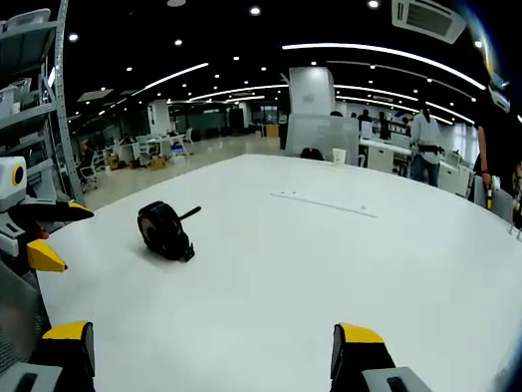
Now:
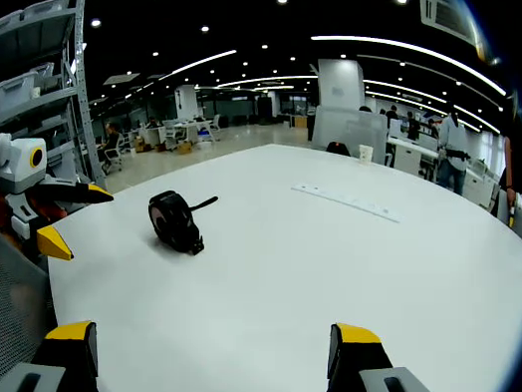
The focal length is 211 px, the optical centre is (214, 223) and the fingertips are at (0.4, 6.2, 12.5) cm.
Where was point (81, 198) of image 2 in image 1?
[62, 217]
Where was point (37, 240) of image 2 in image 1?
[27, 255]
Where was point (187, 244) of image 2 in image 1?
[178, 252]
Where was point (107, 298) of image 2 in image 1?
[103, 307]
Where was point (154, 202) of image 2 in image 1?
[144, 213]
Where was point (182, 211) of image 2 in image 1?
[172, 220]
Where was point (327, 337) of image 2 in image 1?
[329, 338]
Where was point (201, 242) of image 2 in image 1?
[191, 248]
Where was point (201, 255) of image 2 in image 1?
[192, 262]
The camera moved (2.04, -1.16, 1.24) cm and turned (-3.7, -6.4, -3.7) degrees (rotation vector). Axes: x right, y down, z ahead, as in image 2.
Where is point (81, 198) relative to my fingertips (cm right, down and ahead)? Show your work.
Match in image 1: (62, 217)
Lens distortion: too large to triangulate
Depth ~ 25.7 cm
Right of the camera ~ -19.1 cm
Down from the camera ~ -3.5 cm
Offset = (right, down, depth) - fingertips = (-19.1, -3.5, 25.7) - (0.4, 6.2, 12.5) = (-19.5, -9.7, 13.2) cm
Would closing now pinch that exact spot? no
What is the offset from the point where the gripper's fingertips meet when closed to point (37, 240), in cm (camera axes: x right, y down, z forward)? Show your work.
Match in image 1: (27, 255)
Lens distortion: too large to triangulate
Depth ~ 16.0 cm
Right of the camera ~ -18.3 cm
Down from the camera ~ 1.8 cm
Offset = (right, down, depth) - fingertips = (-18.3, 1.8, 16.0) - (0.4, 6.2, 12.5) = (-18.7, -4.4, 3.5) cm
Would closing now pinch that exact spot? no
